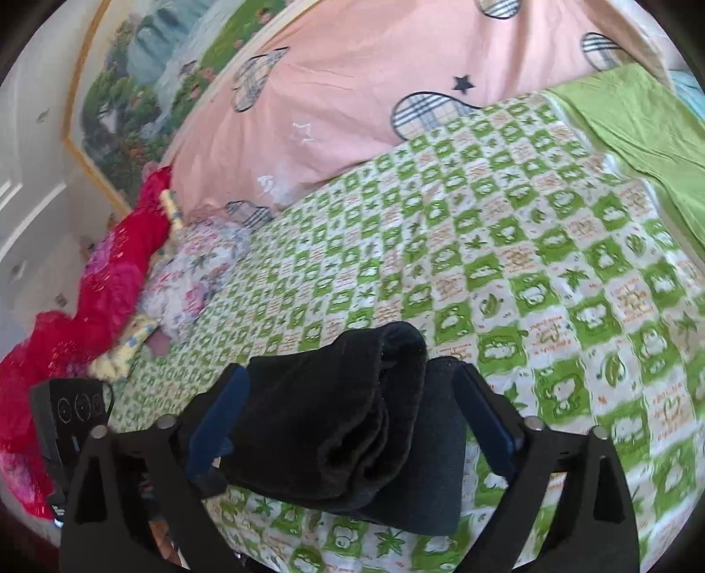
Depth order question: does point (433, 86) come after point (546, 305) going away from the camera? (yes/no)
yes
Estimate the distance between the camera and point (195, 427).
about 6.9 centimetres
Please report the distance between the lens and point (246, 342).
about 47.3 centimetres
How far away does point (266, 212) sit from the point where this was shot?
about 69.9 centimetres
Point (213, 430) and point (341, 277): which of them is farther from the lens?
point (341, 277)
